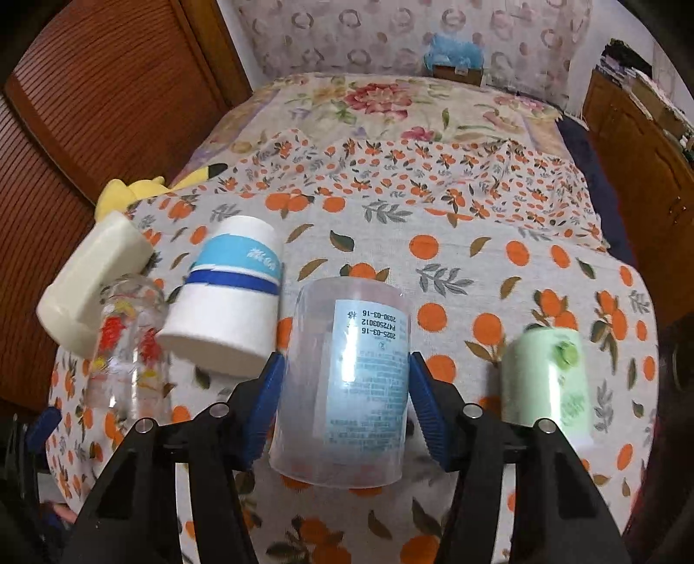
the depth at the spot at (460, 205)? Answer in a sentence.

The distance between the lens and the spot at (460, 205) is 47.2 cm.

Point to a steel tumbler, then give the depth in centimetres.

There isn't a steel tumbler in this view.

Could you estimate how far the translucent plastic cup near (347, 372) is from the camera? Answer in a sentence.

In this image, the depth of the translucent plastic cup near (347, 372) is roughly 9.1 cm.

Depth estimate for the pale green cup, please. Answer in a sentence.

Along the camera's viewing axis, the pale green cup is 8.8 cm out.

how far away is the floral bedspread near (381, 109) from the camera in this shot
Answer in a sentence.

Measured from the camera, the floral bedspread near (381, 109) is 75.6 cm away.

